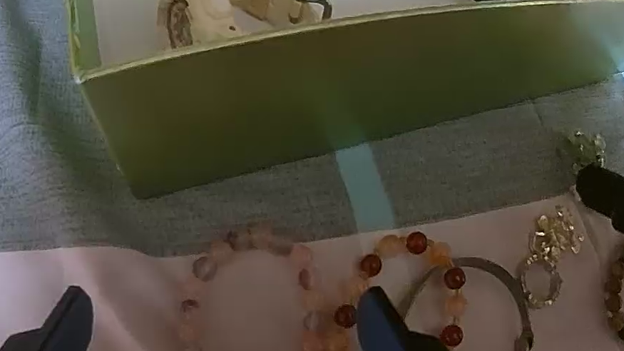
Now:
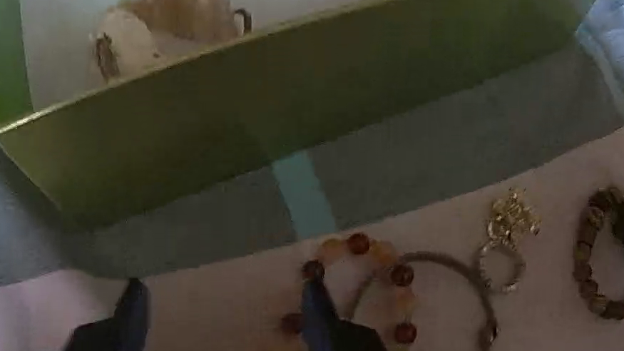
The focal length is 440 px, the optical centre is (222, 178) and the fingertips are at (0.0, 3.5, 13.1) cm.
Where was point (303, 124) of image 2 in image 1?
[367, 117]
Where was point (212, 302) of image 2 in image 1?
[267, 286]
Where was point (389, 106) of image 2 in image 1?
[454, 112]
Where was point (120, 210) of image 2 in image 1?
[178, 180]
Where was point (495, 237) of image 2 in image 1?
[538, 252]
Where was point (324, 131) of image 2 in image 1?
[387, 127]
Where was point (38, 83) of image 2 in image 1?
[105, 38]
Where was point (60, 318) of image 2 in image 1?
[98, 290]
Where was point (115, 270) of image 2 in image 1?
[164, 244]
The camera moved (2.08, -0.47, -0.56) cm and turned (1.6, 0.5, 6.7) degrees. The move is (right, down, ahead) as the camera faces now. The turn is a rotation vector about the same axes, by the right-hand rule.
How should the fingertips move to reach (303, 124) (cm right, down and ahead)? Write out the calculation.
Match in image 1: (367, 117)
Lens distortion: too large to triangulate
Estimated depth ≈ 14.8 cm
Right of the camera = (x − centre x) × depth ÷ focal length = (303 − 222) × 14.8 ÷ 440 = 2.7 cm
Down from the camera = (y − centre y) × depth ÷ focal length = (124 − 178) × 14.8 ÷ 440 = -1.8 cm
Offset = (right, down, depth) − fingertips = (2.7, -1.8, 14.8) − (0.0, 3.5, 13.1) = (2.7, -5.3, 1.7) cm
Would the fingertips close on that exact spot? no
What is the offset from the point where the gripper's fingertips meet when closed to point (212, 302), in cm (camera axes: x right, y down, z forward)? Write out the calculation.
Match in image 1: (267, 286)
Lens distortion: small
With the camera's turn undone = (267, 286) rotated by (-1.6, -0.5, -6.7) degrees = (277, 293)
Disparity in x = 277 − 212 = 65 px
Pixels from centre = 277 − 222 = 55 px
Depth = (focal length × move right − pixels from centre × move ahead) ÷ disparity = (440 × 2.08 − 55 × (-0.56)) ÷ 65 = (915.2 − (-30.8)) ÷ 65 = 946 ÷ 65 = 14.6 cm
Right of the camera ≈ -0.3 cm
Down from the camera ≈ 4.3 cm
Offset = (right, down, depth) − fingertips = (-0.3, 4.3, 14.6) − (0.0, 3.5, 13.1) = (-0.3, 0.8, 1.5) cm
Would the fingertips close on that exact spot? maybe
